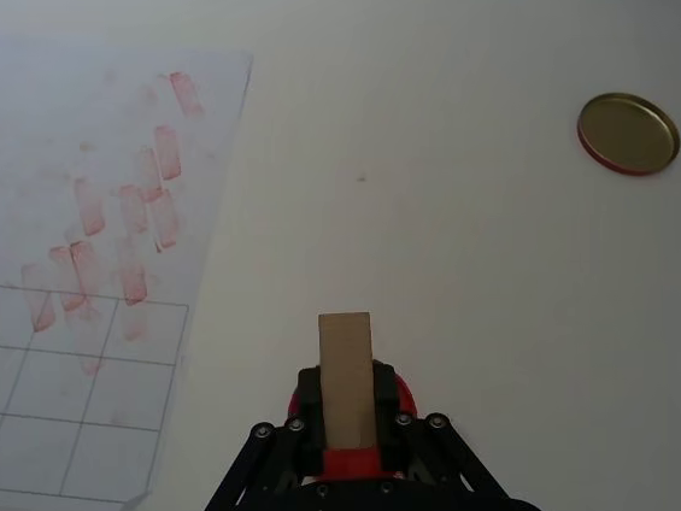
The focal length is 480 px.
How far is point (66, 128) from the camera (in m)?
0.307
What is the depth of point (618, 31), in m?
0.350
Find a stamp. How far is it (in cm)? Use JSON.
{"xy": [347, 375], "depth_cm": 16.3}
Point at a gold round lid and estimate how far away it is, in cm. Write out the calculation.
Pixel: (627, 133)
Edges: (581, 110), (676, 158)
Size in pixels = √((676 − 581)² + (158 − 110)²) = 106 px
Actual size ≈ 6.7 cm
Depth = focal length × actual size ÷ size in pixels = 480 × 6.7 ÷ 106 = 30.3 cm
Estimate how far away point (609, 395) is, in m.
0.248
